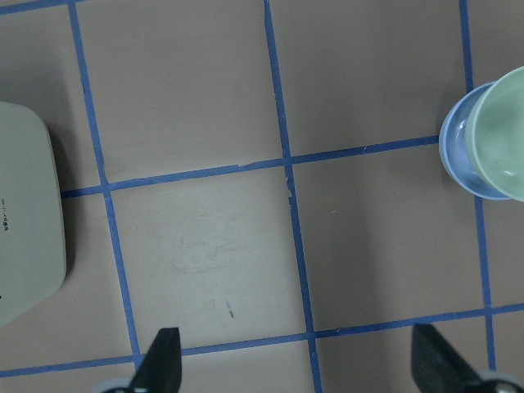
For the tool tip to get to the green bowl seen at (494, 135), move it 238mm to the right, 96mm up and 271mm forward.
